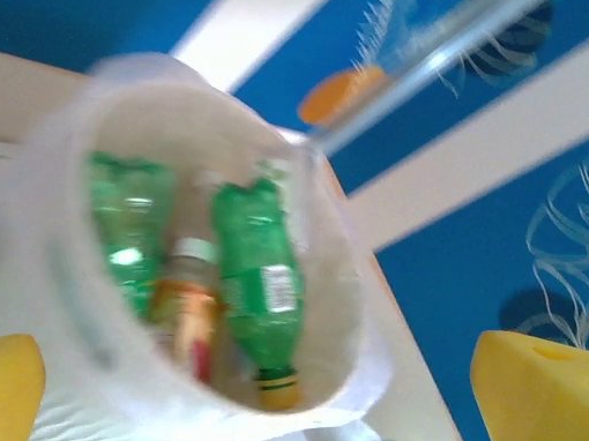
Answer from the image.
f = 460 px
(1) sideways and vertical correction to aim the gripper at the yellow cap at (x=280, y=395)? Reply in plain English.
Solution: To point right at the yellow cap at (x=280, y=395), I need to shift 1.8 centimetres right and 17.9 centimetres down.
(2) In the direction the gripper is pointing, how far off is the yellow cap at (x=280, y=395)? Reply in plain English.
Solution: In the pointing direction, the distance still to close between the jaws and the yellow cap at (x=280, y=395) is 13.9 centimetres.
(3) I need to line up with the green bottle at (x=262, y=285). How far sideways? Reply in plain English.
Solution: The left-right offset of the green bottle at (x=262, y=285) with respect to the end effector is 0.6 centimetres right.
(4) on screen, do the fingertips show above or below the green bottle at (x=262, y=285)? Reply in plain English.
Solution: The fingertips appear below the green bottle at (x=262, y=285) in the image.
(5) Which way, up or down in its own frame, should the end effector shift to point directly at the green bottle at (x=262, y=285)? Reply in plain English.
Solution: To aim directly at the green bottle at (x=262, y=285), the end effector must shift, in its own frame, down.
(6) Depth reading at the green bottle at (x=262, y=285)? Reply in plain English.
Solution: By my estimate, the green bottle at (x=262, y=285) is 31.0 centimetres from the camera.
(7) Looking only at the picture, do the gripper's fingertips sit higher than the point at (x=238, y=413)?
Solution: Yes.
